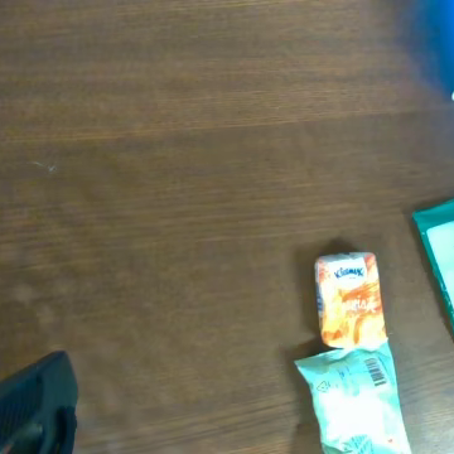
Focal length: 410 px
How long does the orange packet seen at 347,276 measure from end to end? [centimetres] 7.9
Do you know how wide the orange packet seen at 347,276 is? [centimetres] 5.2
